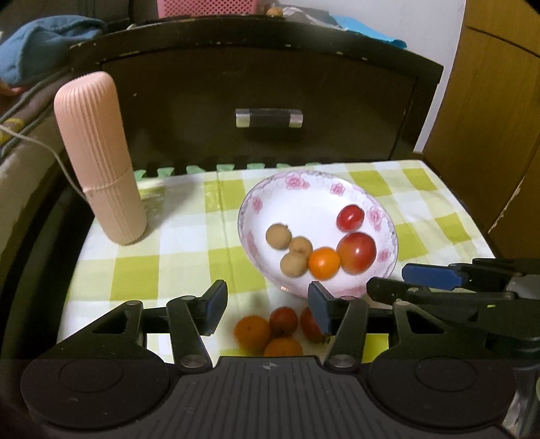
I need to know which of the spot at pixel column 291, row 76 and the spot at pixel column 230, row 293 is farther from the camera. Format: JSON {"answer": "spot at pixel column 291, row 76"}
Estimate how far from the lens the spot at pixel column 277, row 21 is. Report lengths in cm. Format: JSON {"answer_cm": 22.3}
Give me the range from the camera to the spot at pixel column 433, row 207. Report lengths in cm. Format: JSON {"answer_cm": 34.5}
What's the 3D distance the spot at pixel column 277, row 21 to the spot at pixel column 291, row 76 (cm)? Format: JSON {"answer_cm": 8.0}
